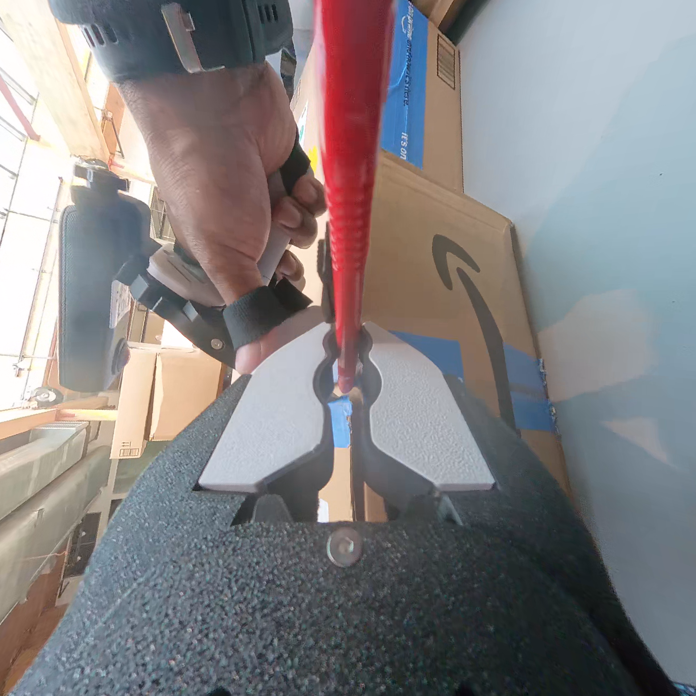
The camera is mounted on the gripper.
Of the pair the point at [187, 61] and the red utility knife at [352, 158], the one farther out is the point at [187, 61].
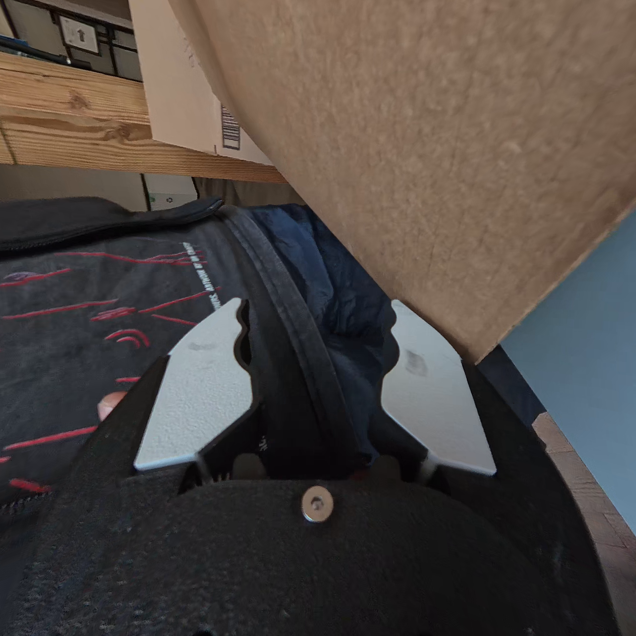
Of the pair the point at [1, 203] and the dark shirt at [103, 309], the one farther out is the point at [1, 203].
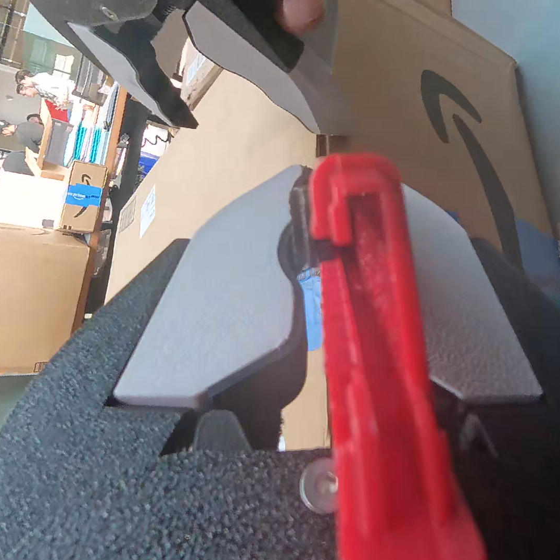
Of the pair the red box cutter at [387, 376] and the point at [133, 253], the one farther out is the point at [133, 253].
